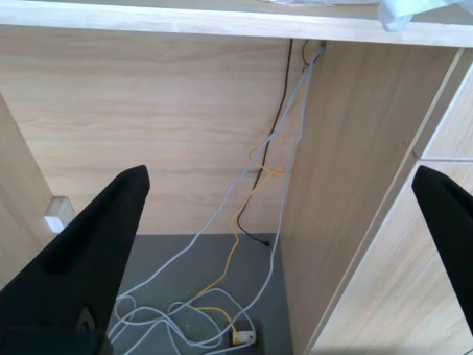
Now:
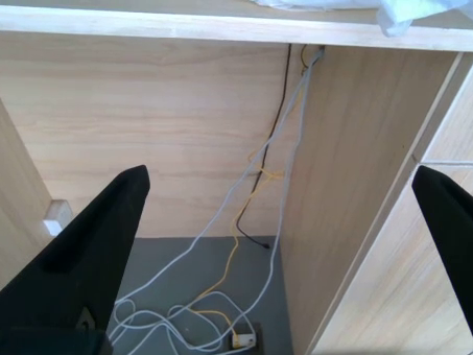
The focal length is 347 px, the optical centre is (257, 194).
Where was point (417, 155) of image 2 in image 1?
[417, 151]
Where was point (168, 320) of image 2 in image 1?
[168, 316]
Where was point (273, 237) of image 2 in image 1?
[273, 234]
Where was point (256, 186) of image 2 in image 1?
[256, 183]
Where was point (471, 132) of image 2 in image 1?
[471, 128]
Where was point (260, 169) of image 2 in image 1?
[261, 166]
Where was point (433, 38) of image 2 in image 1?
[434, 33]
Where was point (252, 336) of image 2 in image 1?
[252, 333]
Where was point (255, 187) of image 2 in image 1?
[255, 184]
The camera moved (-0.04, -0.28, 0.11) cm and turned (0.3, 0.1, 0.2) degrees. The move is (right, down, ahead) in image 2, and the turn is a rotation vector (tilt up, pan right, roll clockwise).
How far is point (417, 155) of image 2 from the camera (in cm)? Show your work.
Match in image 1: (417, 151)
Lens distortion: small
Without the rotation = (417, 151) rotated by (-0.3, -0.1, -0.2) degrees = (416, 152)
Parallax in y = 152 - 155 = -3 px, too small to triangulate
Estimated depth ≈ 38.2 cm
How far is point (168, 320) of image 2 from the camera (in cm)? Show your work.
Match in image 1: (168, 316)
Lens distortion: small
Without the rotation = (168, 316) rotated by (-0.3, -0.1, -0.2) degrees = (168, 318)
Parallax in y = 318 - 320 = -2 px, too small to triangulate
Estimated depth ≈ 101.6 cm
